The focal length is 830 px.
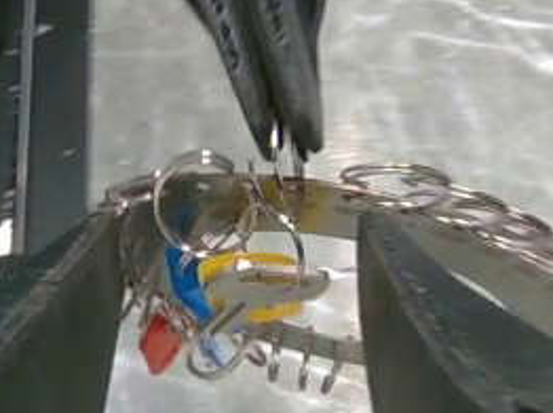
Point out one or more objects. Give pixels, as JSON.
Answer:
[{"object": "keys", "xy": [218, 296]}, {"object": "keyring", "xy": [503, 247]}]

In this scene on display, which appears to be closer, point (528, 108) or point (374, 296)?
point (374, 296)

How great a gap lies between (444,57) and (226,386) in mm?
219

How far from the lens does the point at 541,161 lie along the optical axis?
0.44 m

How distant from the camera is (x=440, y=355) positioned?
0.09 m

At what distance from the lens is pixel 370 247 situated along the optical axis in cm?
12.8

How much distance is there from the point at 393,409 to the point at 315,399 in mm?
289

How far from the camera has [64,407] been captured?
0.11 meters

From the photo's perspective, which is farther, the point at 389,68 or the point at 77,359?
the point at 389,68

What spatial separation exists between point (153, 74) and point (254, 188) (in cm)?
31.0

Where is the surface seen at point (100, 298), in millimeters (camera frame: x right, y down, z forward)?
(-27, 14, 131)

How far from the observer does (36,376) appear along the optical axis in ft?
0.32

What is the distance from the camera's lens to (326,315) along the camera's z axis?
1.330ft

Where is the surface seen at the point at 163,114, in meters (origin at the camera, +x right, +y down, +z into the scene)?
(-0.062, -0.050, 0.452)

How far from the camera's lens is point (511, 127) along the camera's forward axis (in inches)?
17.75

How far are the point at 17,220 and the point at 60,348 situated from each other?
0.34 metres

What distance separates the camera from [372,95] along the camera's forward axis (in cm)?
45.8
